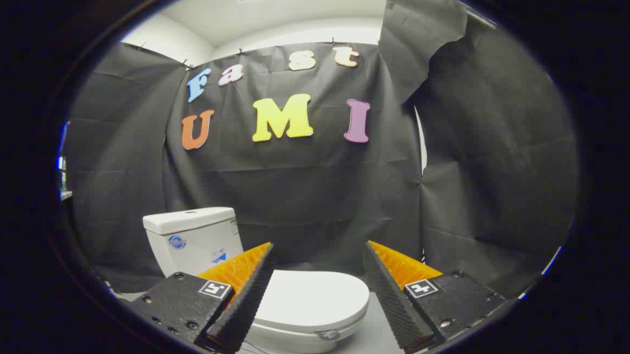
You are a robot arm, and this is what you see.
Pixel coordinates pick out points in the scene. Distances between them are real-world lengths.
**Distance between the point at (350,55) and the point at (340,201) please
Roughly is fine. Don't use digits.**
one thousand two hundred three millimetres

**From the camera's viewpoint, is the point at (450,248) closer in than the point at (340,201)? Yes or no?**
yes

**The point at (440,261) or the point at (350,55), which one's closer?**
the point at (440,261)

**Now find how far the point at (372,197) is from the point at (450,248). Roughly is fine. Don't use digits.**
six hundred thirty-four millimetres

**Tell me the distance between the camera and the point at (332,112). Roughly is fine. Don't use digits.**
one thousand twenty-six millimetres

